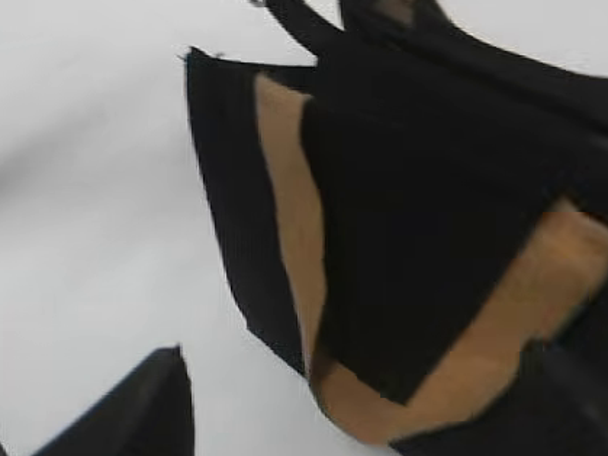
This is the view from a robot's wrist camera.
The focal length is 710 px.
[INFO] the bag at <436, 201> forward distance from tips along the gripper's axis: 147 mm
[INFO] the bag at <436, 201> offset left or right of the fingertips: Right: 33 mm
